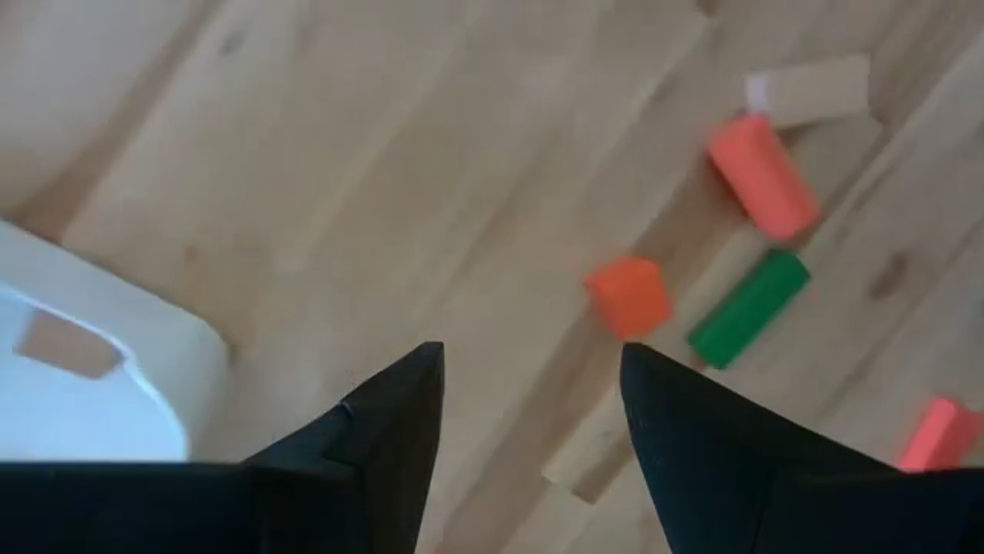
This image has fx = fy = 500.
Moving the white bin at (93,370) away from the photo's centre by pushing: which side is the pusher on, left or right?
right
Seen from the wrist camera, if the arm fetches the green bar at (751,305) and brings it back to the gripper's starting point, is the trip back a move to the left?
yes
